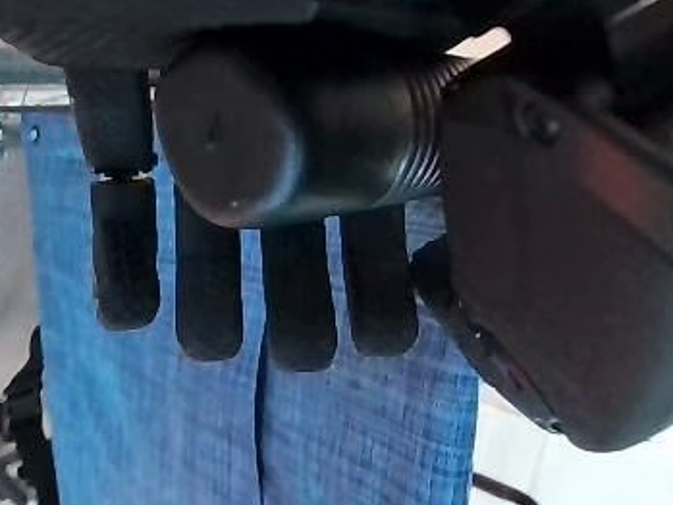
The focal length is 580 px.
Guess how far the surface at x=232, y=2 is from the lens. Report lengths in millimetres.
Close to 61 mm.
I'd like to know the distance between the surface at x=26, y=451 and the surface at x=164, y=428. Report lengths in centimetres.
Looks like 27.9 cm.
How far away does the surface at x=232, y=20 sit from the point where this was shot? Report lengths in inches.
I'd estimate 2.6 in.
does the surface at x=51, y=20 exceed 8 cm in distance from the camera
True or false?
false
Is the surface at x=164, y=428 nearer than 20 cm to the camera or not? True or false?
false
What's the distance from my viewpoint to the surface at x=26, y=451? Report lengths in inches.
It's 21.3 in away.
